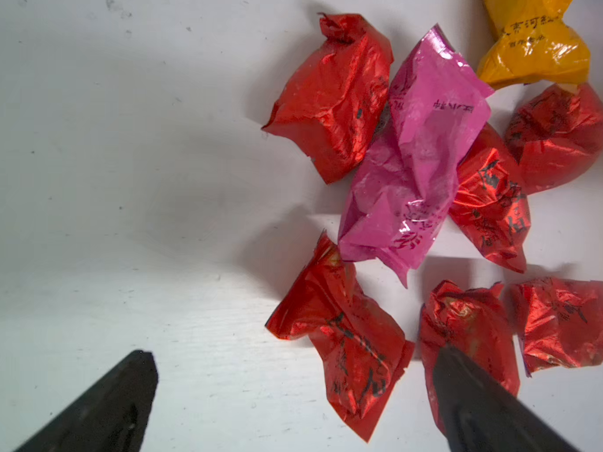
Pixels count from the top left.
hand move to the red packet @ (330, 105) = 0.6 inches to the right / 2.4 inches up / 3.3 inches forward
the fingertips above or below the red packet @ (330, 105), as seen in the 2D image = below
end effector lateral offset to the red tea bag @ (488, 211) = 4.6 inches to the right
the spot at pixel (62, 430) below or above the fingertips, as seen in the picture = below
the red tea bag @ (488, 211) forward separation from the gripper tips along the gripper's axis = 3.8 inches
